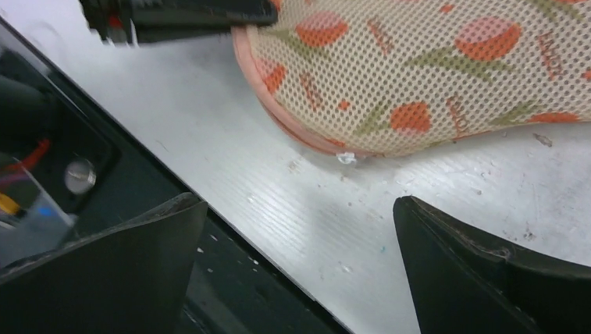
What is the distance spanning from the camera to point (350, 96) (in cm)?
17.8

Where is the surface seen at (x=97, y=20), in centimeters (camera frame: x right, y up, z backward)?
(-10.4, 7.7, -17.7)

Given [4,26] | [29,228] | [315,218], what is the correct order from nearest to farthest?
1. [315,218]
2. [29,228]
3. [4,26]

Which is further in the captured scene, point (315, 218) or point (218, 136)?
point (218, 136)

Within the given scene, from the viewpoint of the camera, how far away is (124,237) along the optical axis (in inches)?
3.65

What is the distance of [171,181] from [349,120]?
0.158 metres

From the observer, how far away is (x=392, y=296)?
0.661 feet

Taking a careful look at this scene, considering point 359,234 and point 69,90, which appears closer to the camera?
point 359,234

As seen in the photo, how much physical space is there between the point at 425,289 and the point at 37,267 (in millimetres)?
108

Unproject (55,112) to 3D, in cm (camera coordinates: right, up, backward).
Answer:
(-21.7, 4.9, -30.9)

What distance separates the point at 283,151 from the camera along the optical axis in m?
0.239

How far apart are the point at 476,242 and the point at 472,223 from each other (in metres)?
0.117

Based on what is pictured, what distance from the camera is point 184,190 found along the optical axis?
0.862ft

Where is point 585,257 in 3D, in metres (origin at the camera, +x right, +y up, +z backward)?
(0.151, -0.047, -0.171)

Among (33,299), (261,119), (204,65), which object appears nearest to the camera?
(33,299)

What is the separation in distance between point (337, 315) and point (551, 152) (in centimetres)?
15.6

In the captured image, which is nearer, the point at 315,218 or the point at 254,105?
the point at 315,218

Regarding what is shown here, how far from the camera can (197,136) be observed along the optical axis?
266 mm

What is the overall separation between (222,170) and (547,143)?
20.8 cm

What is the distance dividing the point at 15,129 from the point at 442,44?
0.328 m

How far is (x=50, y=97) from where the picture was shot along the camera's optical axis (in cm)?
31.0

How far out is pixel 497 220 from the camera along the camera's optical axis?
0.188 m

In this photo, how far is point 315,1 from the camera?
7.40 inches
